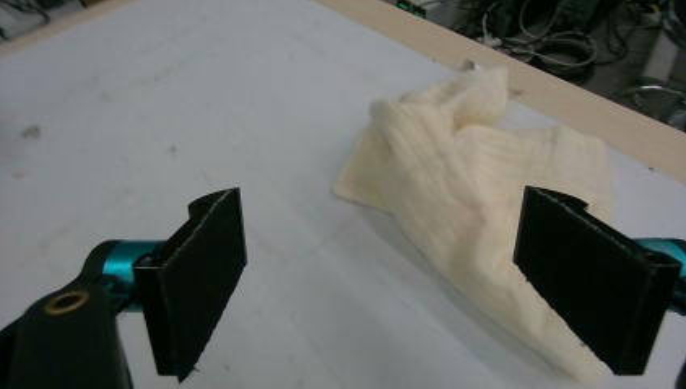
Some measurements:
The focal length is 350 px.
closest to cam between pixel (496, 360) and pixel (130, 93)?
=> Pixel (496, 360), I think.
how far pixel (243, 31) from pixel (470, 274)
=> roughly 37.0 centimetres
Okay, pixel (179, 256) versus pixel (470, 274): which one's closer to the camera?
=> Pixel (179, 256) is in front.
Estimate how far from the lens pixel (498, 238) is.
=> Depth: 20.4 centimetres.
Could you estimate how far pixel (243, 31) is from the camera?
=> Close to 41.2 centimetres.
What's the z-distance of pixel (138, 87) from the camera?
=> 36.8 centimetres, roughly.
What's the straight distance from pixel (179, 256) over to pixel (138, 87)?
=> Around 37.2 centimetres.
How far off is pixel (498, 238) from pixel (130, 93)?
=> About 37.0 centimetres apart.
